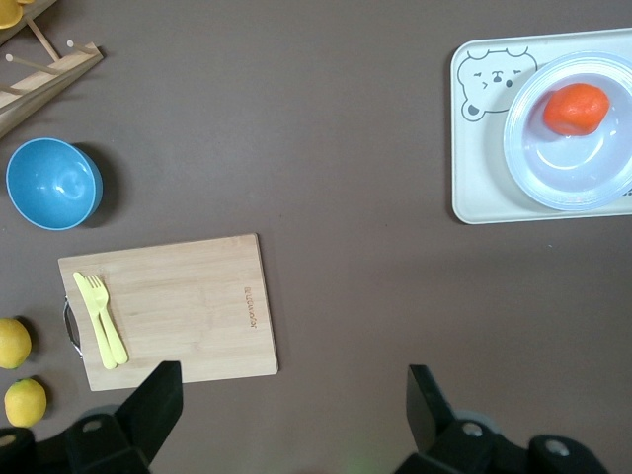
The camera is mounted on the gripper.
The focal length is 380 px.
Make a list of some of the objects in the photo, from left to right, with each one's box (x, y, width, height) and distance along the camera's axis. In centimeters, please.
1. yellow lemon: [0, 318, 32, 51], 62.0 cm
2. wooden mug rack: [0, 0, 103, 138], 55.5 cm
3. yellow lemon: [4, 378, 42, 50], 64.0 cm
4. blue bowl: [6, 137, 97, 93], 59.3 cm
5. wooden cutting board: [58, 234, 219, 157], 62.4 cm
6. yellow knife: [73, 273, 44, 96], 63.5 cm
7. yellow fork: [86, 276, 42, 88], 62.1 cm
8. white tray: [450, 29, 182, 195], 56.1 cm
9. clear plastic bowl: [504, 52, 128, 158], 57.8 cm
10. orange fruit: [543, 83, 67, 52], 52.4 cm

